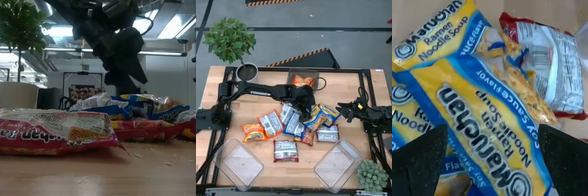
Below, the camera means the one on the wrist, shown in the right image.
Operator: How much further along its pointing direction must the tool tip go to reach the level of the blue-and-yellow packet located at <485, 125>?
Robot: 0.022 metres
